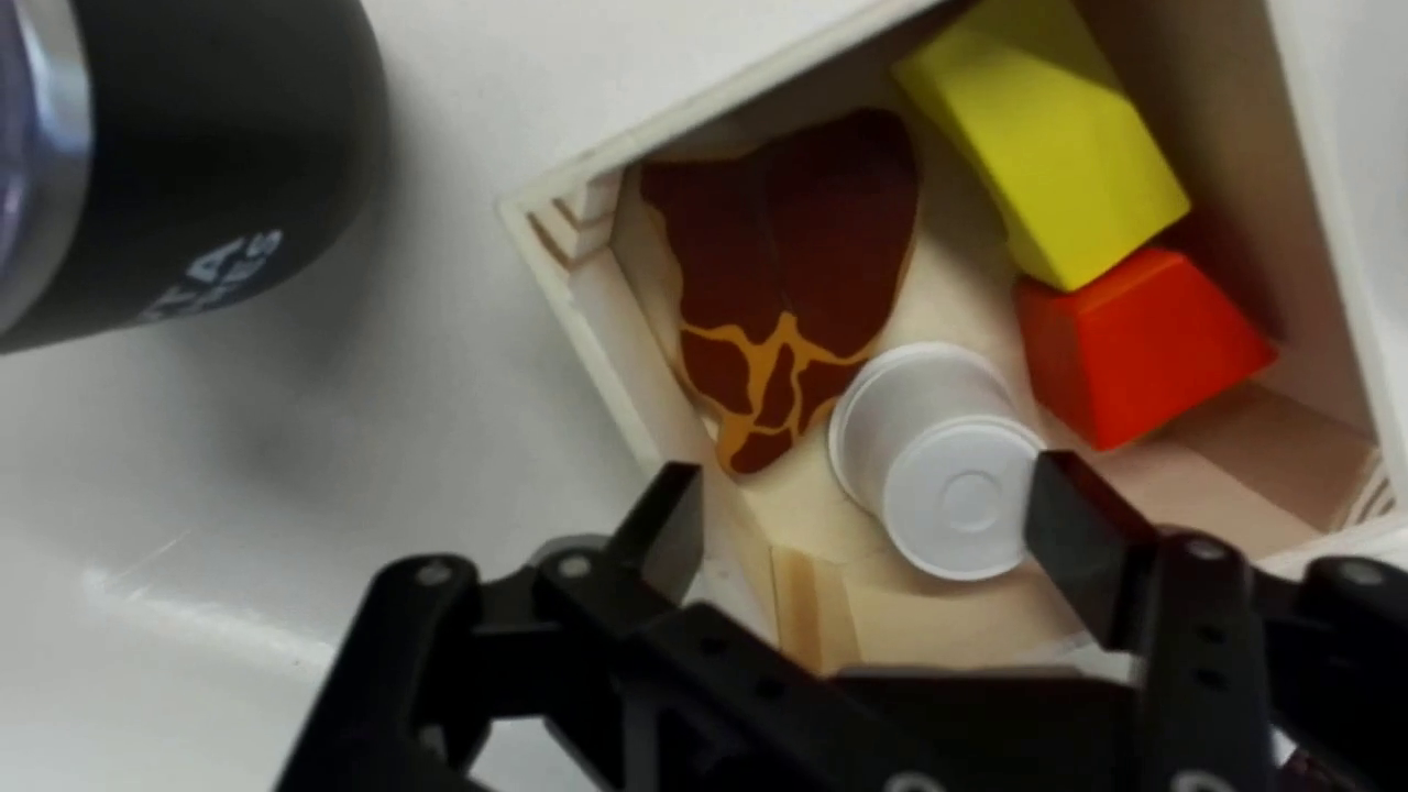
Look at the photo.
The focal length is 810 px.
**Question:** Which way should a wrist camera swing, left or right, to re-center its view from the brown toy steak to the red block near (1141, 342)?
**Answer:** Right.

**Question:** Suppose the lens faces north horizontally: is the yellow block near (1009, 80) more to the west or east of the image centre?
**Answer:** East.

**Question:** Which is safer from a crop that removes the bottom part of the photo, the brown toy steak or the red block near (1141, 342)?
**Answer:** The brown toy steak.

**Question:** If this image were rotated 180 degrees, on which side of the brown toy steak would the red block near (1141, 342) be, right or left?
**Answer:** Left.

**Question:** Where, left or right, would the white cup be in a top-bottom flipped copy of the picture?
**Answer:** Right.

